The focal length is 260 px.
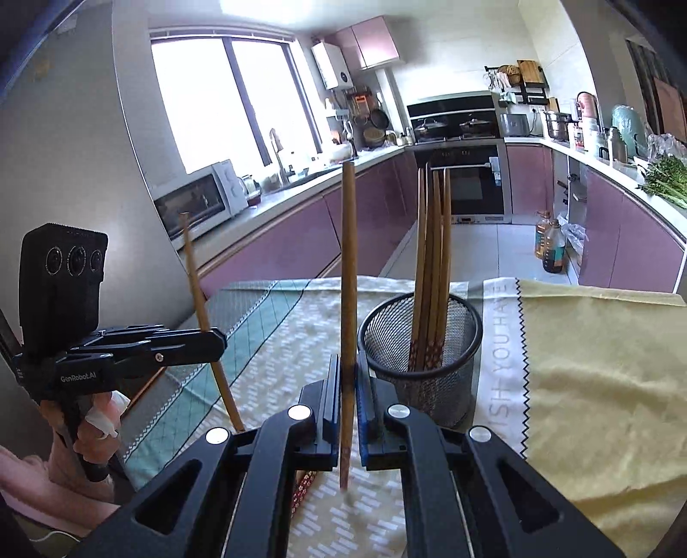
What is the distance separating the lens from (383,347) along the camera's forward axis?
20.8 centimetres

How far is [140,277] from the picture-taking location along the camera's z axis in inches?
18.21

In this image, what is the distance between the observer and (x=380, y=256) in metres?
1.735

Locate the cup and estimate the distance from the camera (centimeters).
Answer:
[455, 344], 18.7 centimeters

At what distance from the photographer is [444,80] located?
183.1 cm

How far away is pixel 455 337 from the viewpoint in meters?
0.188

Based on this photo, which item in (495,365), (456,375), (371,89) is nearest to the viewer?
(456,375)

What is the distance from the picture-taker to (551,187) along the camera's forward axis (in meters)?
1.481

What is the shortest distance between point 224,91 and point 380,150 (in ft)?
4.542

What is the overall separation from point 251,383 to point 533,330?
0.348m

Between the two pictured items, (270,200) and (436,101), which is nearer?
(270,200)

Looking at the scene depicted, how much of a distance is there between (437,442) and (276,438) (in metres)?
0.046

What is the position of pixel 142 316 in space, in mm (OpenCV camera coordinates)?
(-461, 43, 469)

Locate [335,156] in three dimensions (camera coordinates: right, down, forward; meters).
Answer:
(-0.077, -1.157, 1.943)

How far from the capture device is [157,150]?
849 millimetres

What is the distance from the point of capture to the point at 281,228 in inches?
37.78

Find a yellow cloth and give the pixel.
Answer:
[601, 365]

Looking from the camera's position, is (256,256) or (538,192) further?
(538,192)

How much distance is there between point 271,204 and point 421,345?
970 mm
